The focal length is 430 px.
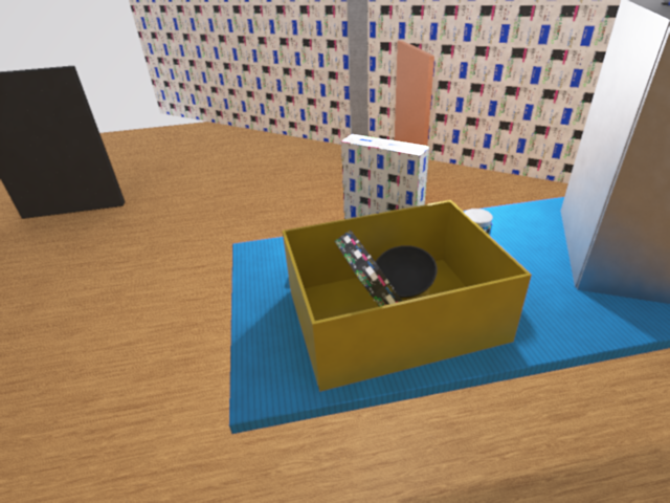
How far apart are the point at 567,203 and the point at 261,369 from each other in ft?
3.075

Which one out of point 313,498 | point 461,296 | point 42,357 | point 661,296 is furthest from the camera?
point 42,357

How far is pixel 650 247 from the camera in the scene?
2.836 ft

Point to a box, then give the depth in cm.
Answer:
[366,270], 73.6 cm

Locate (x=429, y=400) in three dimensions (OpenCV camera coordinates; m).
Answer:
(0.395, 0.622, 1.772)

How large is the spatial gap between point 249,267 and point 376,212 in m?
0.356

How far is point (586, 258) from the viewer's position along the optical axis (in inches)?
36.59

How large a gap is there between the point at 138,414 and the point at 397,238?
56.55 inches

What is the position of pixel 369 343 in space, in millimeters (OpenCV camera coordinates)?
(59, 159, 739)

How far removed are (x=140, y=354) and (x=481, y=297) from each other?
1.826 metres

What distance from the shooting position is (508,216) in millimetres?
1249

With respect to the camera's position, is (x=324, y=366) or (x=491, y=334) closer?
(x=324, y=366)

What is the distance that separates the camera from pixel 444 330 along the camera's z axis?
775mm

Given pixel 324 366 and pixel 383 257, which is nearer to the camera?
pixel 324 366

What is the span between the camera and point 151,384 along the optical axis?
1914mm

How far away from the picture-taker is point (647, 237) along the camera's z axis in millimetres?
855

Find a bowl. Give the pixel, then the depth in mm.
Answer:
[408,269], 918 mm

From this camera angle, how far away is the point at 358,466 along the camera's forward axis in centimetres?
155.8

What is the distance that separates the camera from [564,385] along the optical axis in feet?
5.914
